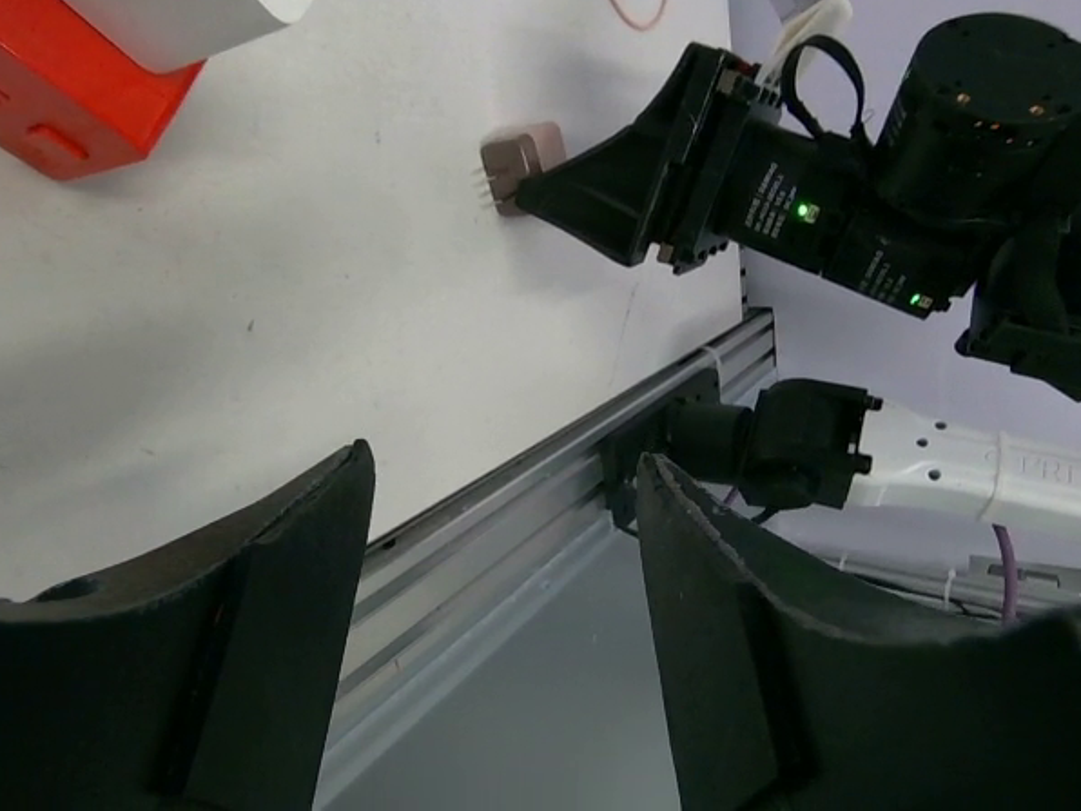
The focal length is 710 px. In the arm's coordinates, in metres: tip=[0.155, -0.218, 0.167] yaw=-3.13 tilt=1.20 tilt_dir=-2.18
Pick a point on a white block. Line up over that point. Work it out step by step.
White block: at (175, 2)
Going straight down, the gripper lands at: (129, 424)
Error right in the picture ≈ -0.038 m (as if seen from straight overhead; perspective puts the point's pixel right of the landing spot)
Error up in the picture ≈ 0.098 m
Picture right, in the arm's axes = (cos(yaw), sin(yaw)) = (cos(-3.13), sin(-3.13)) = (-1.000, -0.012)
Picture up, in the arm's axes = (-sin(yaw), cos(yaw)) = (0.012, -1.000)
Move = error right * picture right + error up * picture up = -0.038 * (-1.000, -0.012) + 0.098 * (0.012, -1.000) = (0.039, -0.098) m
New position = tip + move = (0.155, -0.218) + (0.039, -0.098) = (0.194, -0.316) m
Length of the move = sqrt(0.039^2 + (-0.098)^2) = 0.105 m
Lined up already (within 0.02 m)? 0.105 >= 0.02, so no
